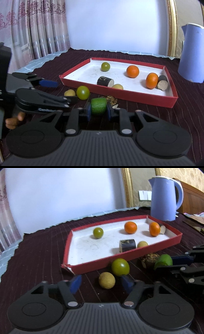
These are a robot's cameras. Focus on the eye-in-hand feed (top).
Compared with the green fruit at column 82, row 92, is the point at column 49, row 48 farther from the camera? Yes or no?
Yes.

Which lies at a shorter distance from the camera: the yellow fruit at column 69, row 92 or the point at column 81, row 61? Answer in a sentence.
Of the yellow fruit at column 69, row 92 and the point at column 81, row 61, the shallower in depth is the yellow fruit at column 69, row 92.

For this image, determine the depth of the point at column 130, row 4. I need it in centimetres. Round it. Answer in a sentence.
The camera is separated from the point at column 130, row 4 by 62 cm.

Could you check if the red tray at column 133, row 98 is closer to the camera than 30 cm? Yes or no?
Yes.

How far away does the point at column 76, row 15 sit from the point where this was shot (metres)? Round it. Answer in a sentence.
The estimated depth of the point at column 76, row 15 from the camera is 0.95 m.

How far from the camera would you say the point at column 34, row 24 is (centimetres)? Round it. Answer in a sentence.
From the viewpoint of this photo, the point at column 34, row 24 is 69 cm away.

